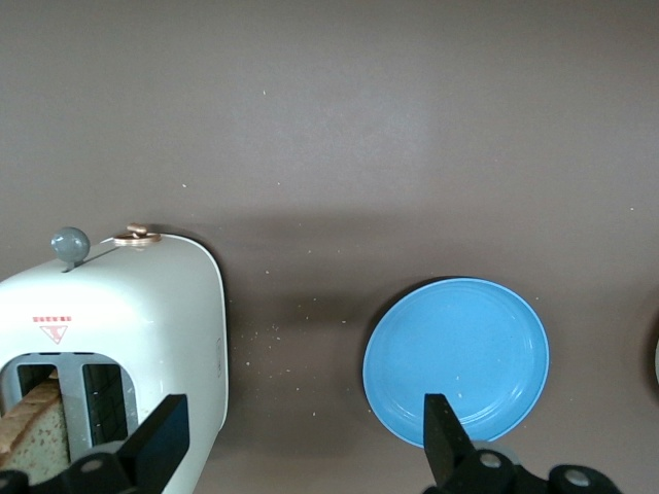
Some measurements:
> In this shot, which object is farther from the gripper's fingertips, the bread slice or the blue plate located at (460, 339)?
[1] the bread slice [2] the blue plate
2
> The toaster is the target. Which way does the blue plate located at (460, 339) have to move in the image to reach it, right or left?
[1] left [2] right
1
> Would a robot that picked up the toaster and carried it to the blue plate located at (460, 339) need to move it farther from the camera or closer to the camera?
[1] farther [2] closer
1
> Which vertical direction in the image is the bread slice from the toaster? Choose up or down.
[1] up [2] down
2
